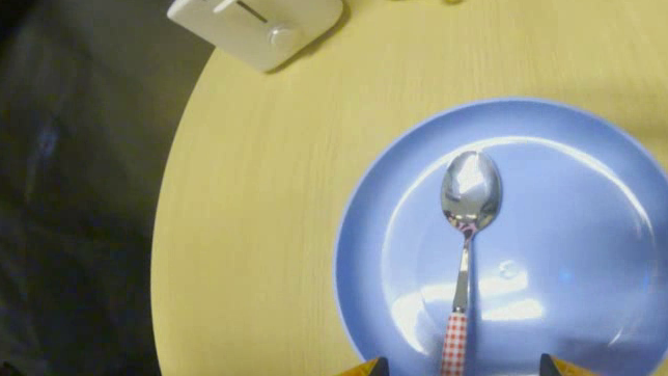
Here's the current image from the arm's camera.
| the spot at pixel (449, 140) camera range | 20.4 cm |
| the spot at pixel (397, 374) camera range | 17.0 cm |
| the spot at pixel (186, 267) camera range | 36.7 cm |
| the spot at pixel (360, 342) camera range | 18.4 cm |
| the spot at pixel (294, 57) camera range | 38.1 cm |
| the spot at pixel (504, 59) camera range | 22.3 cm |
